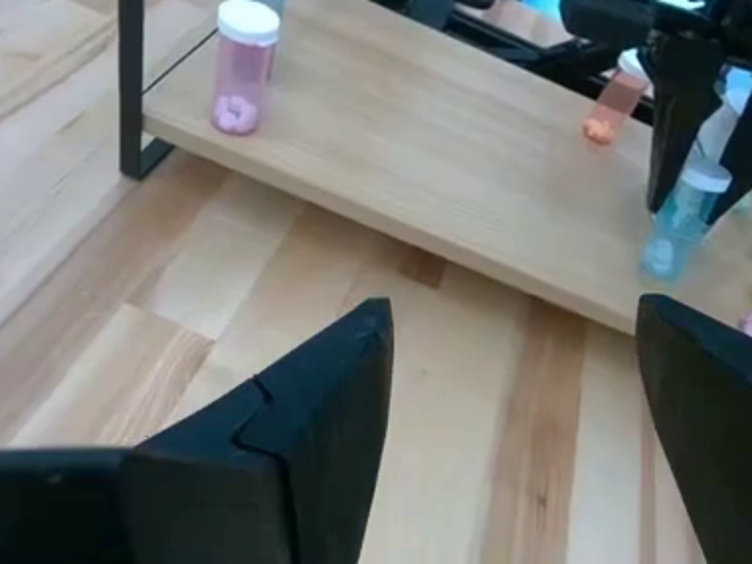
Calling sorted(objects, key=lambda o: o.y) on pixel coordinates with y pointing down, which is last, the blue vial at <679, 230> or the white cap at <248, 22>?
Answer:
the blue vial
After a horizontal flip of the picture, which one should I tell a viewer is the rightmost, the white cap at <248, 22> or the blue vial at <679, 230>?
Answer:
the white cap
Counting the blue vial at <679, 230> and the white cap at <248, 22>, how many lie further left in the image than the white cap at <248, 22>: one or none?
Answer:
none
